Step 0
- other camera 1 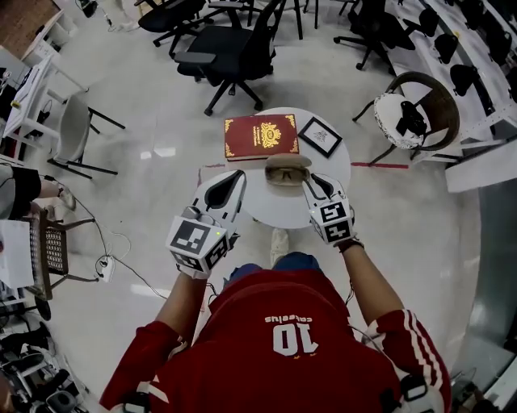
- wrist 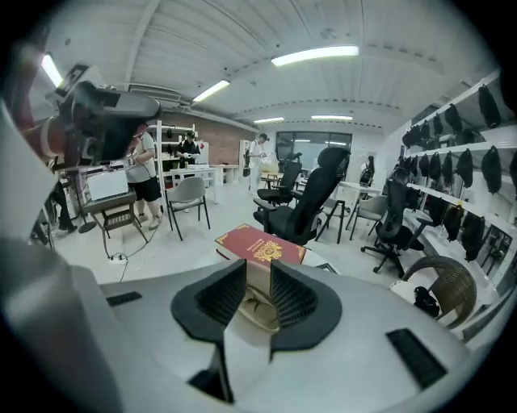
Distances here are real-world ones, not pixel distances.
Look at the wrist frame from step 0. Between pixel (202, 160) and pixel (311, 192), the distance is 3.77 meters.
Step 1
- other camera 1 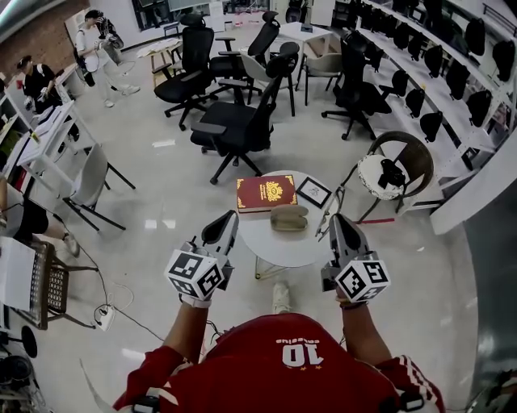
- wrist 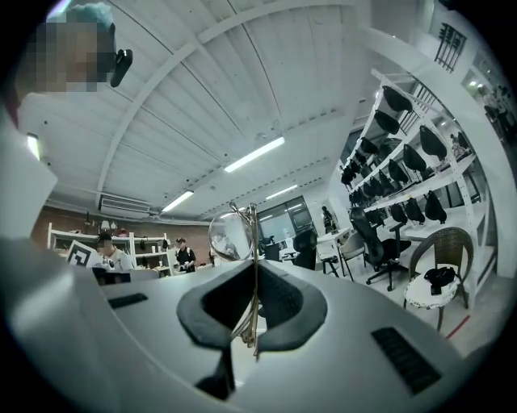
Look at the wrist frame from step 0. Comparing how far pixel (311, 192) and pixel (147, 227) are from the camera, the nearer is pixel (311, 192).
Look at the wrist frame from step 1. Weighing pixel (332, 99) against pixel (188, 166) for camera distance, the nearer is pixel (332, 99).
